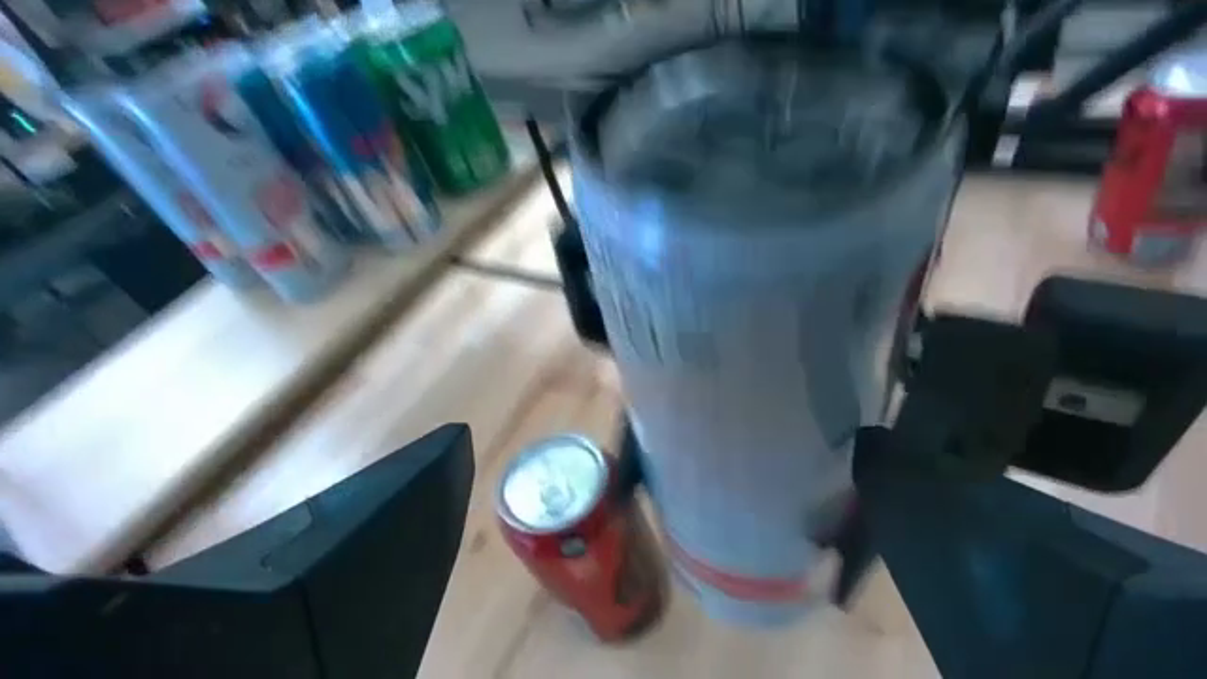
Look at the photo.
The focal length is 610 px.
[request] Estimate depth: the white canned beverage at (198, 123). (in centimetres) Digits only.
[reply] 35
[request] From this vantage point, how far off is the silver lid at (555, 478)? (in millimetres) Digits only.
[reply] 282
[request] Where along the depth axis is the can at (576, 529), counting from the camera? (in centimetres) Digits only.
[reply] 26
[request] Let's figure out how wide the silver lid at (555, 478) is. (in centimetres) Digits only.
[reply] 5
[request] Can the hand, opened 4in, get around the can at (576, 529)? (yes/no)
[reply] yes
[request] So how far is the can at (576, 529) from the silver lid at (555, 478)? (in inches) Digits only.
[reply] 1
